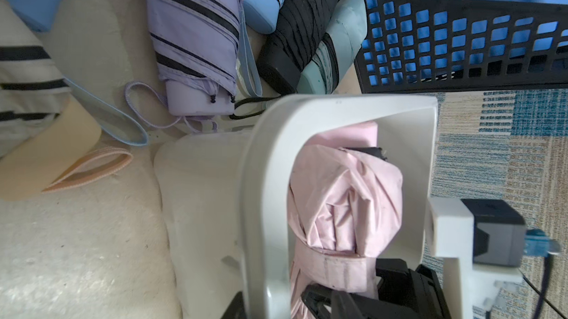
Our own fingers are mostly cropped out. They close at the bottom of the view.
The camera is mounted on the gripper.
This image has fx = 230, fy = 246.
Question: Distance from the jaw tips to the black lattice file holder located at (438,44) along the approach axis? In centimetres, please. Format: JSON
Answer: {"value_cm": 29.6}

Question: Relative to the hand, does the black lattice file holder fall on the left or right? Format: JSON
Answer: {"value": "right"}

